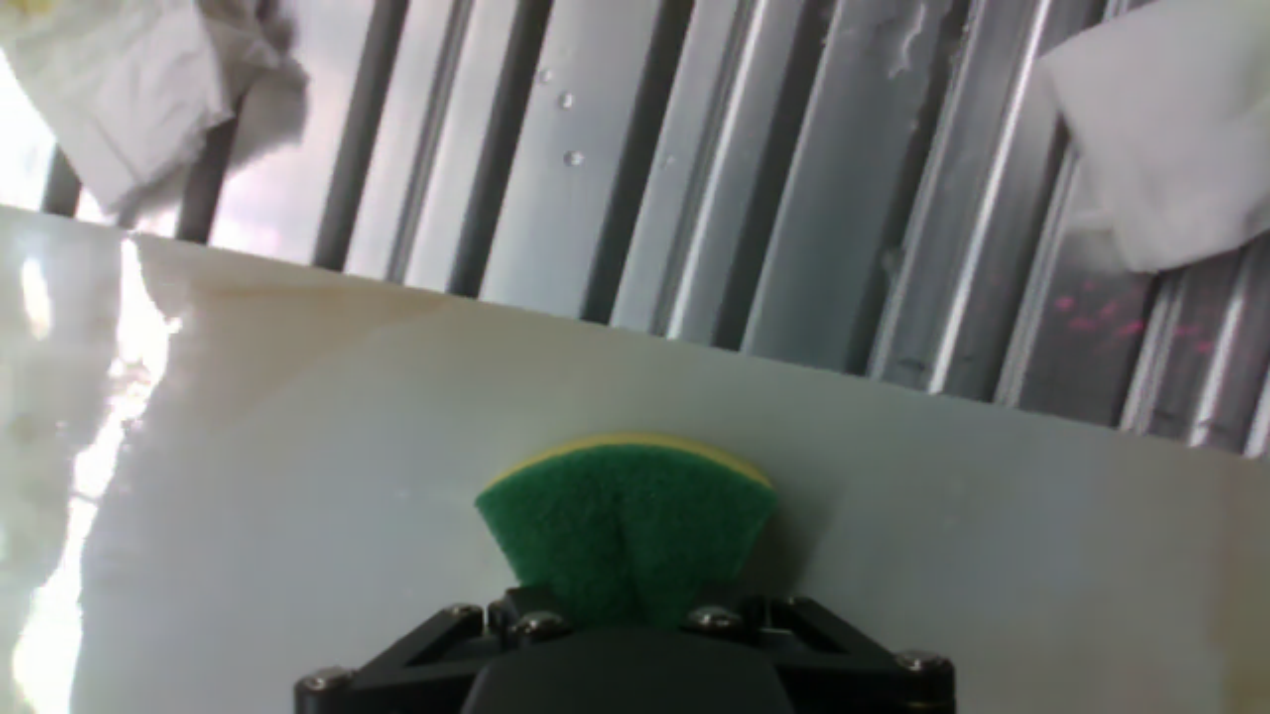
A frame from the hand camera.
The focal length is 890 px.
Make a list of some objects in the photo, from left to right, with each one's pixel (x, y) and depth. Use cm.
1. white tissue: [131, 92]; 24.5 cm
2. white tissue: [1165, 104]; 23.6 cm

